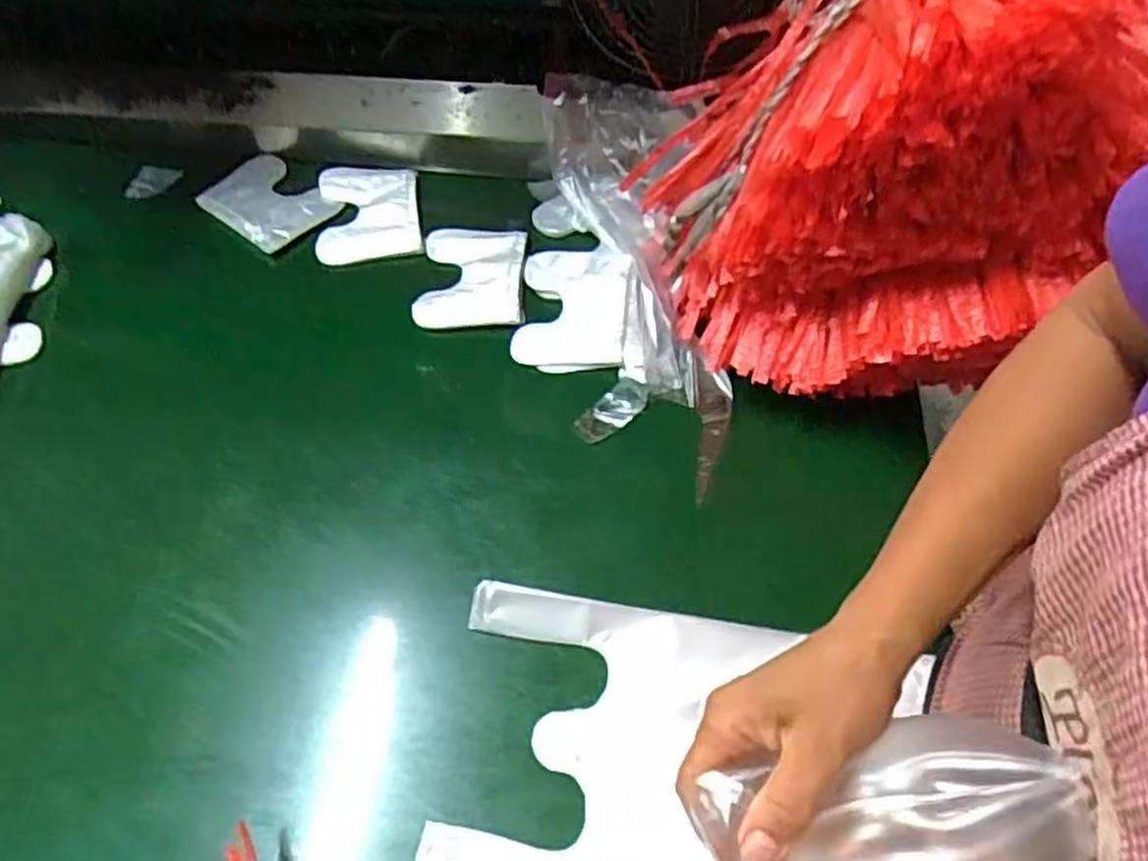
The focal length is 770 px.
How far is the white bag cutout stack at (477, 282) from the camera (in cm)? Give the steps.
Edges: (412, 303), (521, 303)
True span ≈ 10.4 cm
Apparent span = 521 - 412 = 109 px
Depth = focal length · true span / apparent span = 770 · 10.4 / 109 = 73.5 cm
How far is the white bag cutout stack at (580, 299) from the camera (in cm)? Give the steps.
Edges: (568, 251), (568, 372)
True span ≈ 11.2 cm
Apparent span = 372 - 251 = 121 px
Depth = focal length · true span / apparent span = 770 · 11.2 / 121 = 71.3 cm
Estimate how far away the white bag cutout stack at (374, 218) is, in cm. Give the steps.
Edges: (314, 245), (422, 245)
True span ≈ 10.9 cm
Apparent span = 422 - 314 = 108 px
Depth = focal length · true span / apparent span = 770 · 10.9 / 108 = 77.7 cm
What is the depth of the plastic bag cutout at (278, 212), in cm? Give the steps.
Edges: (196, 198), (343, 208)
True span ≈ 15.0 cm
Apparent span = √((343 - 196)² + (208 - 198)²) = 147 px
Depth = focal length · true span / apparent span = 770 · 15.0 / 147 = 78.6 cm
